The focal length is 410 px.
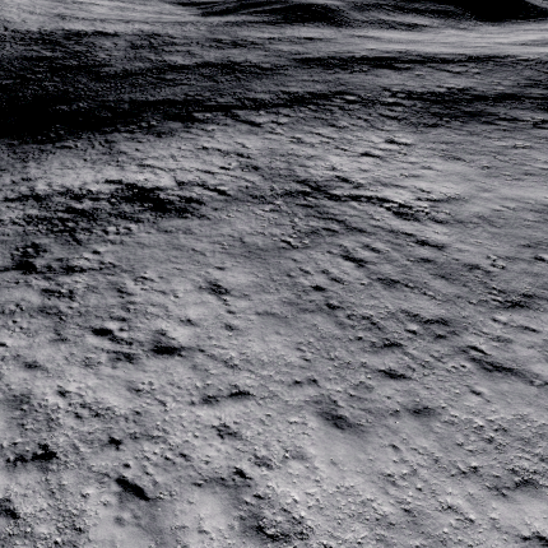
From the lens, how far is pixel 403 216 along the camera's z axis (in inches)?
676

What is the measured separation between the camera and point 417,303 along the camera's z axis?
12.0 m

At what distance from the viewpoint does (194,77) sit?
4498 centimetres

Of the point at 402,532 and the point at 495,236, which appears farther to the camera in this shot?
the point at 495,236

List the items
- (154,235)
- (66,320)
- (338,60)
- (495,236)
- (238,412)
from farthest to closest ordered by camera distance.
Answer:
(338,60)
(154,235)
(495,236)
(66,320)
(238,412)

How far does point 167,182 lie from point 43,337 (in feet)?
42.2

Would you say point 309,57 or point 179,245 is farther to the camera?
point 309,57

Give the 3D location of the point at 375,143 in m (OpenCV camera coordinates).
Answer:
(6.50, -8.35, 26.03)

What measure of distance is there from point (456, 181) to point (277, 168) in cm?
951

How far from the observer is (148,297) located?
13382 millimetres

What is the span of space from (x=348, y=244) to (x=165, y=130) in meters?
22.4

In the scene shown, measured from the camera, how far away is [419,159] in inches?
909

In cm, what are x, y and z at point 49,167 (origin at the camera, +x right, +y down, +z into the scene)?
(-1509, -715, 2790)

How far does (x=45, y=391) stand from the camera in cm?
1006

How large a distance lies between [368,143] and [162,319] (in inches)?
761

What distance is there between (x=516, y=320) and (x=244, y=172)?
16.2m

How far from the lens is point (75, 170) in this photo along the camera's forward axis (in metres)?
26.8

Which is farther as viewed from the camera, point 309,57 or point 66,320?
point 309,57

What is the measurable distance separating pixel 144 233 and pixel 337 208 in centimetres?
847

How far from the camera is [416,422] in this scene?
8.47 m

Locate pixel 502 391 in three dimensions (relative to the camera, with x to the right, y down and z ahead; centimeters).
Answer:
(516, 266, 903)

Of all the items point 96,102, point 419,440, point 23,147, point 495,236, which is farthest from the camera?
point 96,102

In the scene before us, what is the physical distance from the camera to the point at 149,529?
6979 millimetres
